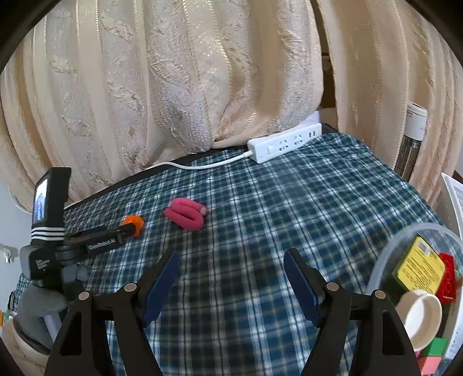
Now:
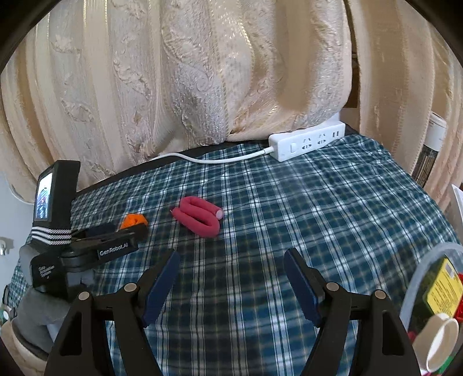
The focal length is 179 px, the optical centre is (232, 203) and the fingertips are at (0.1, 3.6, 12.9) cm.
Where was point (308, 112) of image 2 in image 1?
[280, 117]
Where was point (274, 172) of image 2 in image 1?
[253, 173]
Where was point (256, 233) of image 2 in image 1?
[234, 225]
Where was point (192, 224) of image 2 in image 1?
[181, 220]
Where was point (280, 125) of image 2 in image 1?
[258, 130]
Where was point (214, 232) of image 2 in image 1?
[199, 226]
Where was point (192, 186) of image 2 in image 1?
[181, 190]
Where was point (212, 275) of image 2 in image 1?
[197, 260]
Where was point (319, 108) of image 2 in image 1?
[290, 111]
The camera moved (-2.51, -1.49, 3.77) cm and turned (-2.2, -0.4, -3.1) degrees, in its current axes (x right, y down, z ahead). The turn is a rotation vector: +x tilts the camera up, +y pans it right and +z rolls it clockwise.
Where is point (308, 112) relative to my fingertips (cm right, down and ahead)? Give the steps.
In image 1: (280, 117)
Lens distortion: too large to triangulate
Estimated depth ≈ 24.0 cm
Right of the camera ≈ 12.2 cm
Down from the camera ≈ -14.5 cm
Offset = (right, down, depth) − fingertips = (12.2, -14.5, 24.0) − (0.1, 3.6, 12.9) = (12.1, -18.1, 11.1) cm
Between the fingers? no
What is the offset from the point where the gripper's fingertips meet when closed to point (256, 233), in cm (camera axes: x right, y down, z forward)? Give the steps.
In image 1: (234, 225)
Lens distortion: small
Corrected for the turn = (234, 225) rotated by (2.2, 0.4, 3.1) degrees = (234, 218)
Shift in x = 234 − 256 = -22 px
Pixels from centre = 234 − 232 = 2 px
Depth = (focal length × move right − pixels from centre × move ahead) / shift = (179 × (-2.51) − 2 × 3.77) / (-22) = (-449.29 − 7.54) / (-22) = -456.83 / (-22) = 20.8 cm
Right of the camera ≈ 2.9 cm
Down from the camera ≈ 3.6 cm
Offset = (right, down, depth) − fingertips = (2.9, 3.6, 20.8) − (0.1, 3.6, 12.9) = (2.8, 0.0, 7.9) cm
Between the fingers? no
